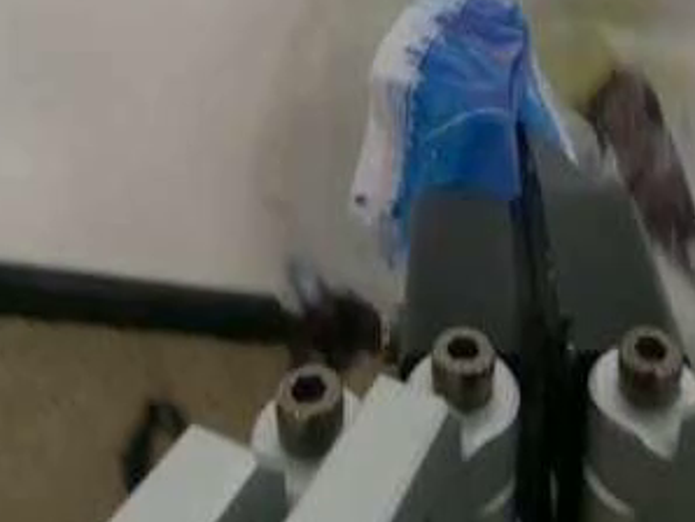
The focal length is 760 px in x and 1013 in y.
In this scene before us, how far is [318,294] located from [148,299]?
9.06 inches

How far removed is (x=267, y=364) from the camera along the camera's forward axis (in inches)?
28.28

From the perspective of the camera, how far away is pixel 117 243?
2.058ft

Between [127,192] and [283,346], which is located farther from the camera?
[283,346]

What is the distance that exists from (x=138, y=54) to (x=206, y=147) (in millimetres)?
79

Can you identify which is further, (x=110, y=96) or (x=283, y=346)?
(x=283, y=346)

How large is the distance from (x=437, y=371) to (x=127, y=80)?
0.464m

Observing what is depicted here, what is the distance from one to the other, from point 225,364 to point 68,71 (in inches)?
10.43

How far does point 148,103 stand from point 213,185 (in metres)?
0.077

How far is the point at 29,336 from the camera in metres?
0.665

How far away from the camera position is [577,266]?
10.4 cm

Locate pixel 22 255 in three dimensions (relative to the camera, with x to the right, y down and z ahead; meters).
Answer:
(-0.250, -0.005, 0.626)

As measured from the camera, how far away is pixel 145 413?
666 millimetres

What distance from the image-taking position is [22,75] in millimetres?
508

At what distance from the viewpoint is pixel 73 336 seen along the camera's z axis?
2.222 ft

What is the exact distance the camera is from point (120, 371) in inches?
26.57

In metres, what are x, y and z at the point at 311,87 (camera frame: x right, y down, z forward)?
(-0.020, -0.075, 0.438)

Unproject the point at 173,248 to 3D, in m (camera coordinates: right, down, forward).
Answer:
(-0.138, -0.009, 0.636)

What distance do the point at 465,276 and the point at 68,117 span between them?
481 millimetres

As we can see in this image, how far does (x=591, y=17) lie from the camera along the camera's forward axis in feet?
1.416
